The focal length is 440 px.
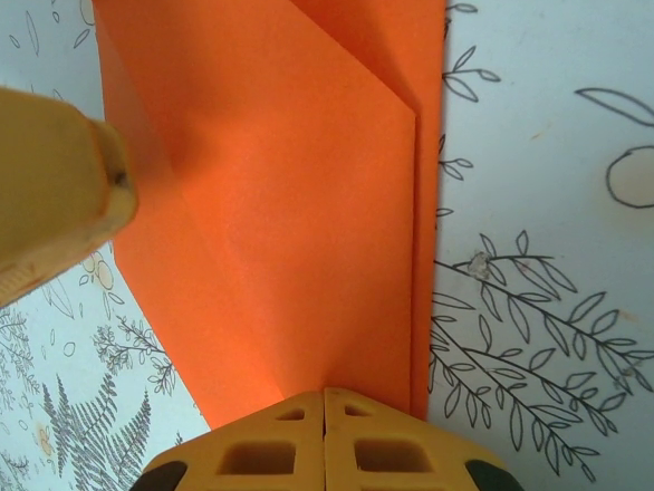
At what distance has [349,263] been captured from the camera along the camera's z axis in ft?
0.261

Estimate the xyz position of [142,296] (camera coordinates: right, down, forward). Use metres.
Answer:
(-0.053, 0.015, 0.125)

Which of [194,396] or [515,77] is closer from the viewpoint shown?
[515,77]

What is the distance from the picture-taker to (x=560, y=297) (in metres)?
0.064

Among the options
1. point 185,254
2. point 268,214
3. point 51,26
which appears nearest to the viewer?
point 268,214

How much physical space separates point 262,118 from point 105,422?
0.141 metres

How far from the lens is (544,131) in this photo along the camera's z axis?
0.202 feet

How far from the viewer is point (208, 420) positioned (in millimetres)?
119

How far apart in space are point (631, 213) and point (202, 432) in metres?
0.118

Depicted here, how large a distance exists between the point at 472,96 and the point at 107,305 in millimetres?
129

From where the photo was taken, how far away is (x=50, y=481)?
0.213m

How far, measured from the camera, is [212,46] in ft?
0.273

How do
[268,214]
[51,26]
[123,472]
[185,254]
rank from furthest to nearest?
1. [123,472]
2. [51,26]
3. [185,254]
4. [268,214]

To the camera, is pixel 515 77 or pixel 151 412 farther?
pixel 151 412

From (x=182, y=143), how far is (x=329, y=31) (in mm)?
43

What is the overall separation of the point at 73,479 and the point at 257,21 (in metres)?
0.214

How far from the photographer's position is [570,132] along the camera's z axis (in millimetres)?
60

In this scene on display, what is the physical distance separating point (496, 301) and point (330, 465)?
0.036 meters

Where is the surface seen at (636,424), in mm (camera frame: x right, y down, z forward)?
(44, 25, 62)

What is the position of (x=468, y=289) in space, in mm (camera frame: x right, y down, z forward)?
(23, 7, 72)

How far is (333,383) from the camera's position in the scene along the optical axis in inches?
3.46

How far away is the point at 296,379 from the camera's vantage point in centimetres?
9.3

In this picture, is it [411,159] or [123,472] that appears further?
[123,472]
